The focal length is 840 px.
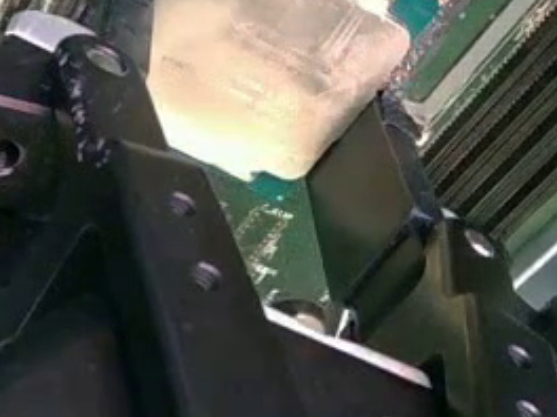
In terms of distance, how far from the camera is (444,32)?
20.2 centimetres

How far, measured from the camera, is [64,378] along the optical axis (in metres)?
0.07

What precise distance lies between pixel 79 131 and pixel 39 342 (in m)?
0.03

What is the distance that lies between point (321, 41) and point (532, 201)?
120 mm

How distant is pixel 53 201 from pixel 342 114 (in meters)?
0.06

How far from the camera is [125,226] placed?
0.08m

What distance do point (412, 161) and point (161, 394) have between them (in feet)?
0.27

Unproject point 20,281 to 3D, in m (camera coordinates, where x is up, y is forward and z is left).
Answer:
(-0.009, 0.099, 0.031)

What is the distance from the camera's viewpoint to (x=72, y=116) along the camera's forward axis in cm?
9.9

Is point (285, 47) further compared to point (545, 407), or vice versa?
point (285, 47)

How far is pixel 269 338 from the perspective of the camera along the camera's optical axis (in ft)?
0.25

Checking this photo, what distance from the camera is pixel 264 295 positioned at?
262 millimetres

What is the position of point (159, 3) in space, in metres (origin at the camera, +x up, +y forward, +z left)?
(0.034, 0.133, 0.019)

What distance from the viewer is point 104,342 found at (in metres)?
0.07

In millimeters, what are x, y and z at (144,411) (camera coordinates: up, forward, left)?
(-16, 69, 11)

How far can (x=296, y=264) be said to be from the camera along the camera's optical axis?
254mm

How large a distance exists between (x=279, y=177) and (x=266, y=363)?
8.8 cm

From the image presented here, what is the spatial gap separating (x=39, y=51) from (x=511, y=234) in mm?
167

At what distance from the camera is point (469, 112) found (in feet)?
0.72
